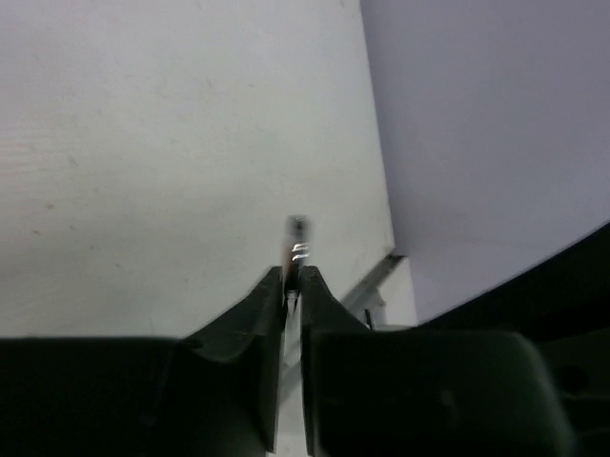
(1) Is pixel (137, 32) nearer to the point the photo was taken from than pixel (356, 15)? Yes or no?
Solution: Yes
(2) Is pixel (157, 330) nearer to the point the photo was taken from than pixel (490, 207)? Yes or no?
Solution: Yes
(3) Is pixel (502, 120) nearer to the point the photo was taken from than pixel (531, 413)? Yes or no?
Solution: No
